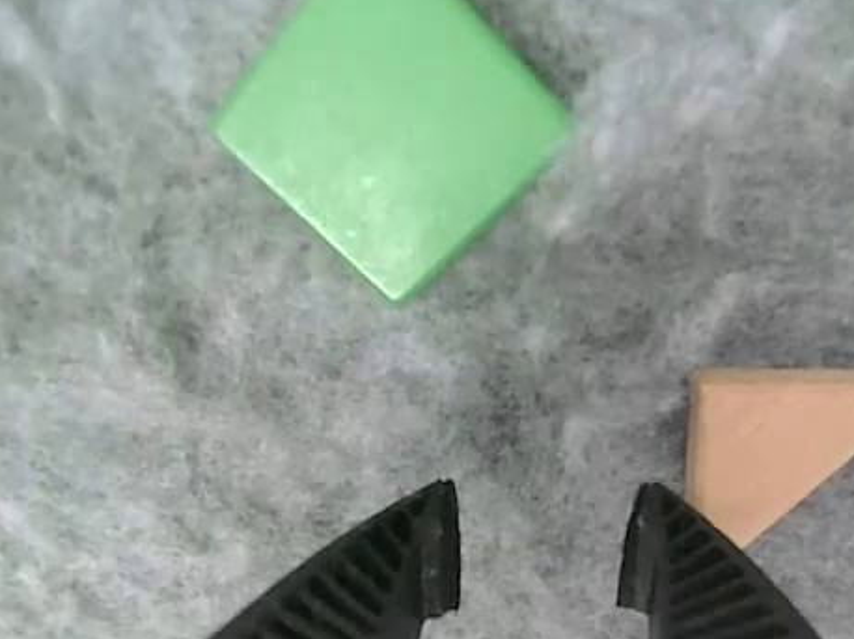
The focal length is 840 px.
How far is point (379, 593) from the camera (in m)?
0.103
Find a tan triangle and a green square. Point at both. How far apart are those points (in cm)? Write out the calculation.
Tan triangle: pixel (785, 436), depth ≈ 12.5 cm
Green square: pixel (390, 118), depth ≈ 11.0 cm
Difference in the image plane ≈ 7.1 cm
Depth difference = 12.5 - 11.0 = 1.5 cm
Distance = sqrt(difference in the image plane^2 + depth difference^2) = sqrt(7.1^2 + 1.5^2) = 7.3 cm
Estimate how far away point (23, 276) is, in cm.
12.5
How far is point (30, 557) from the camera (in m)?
0.137
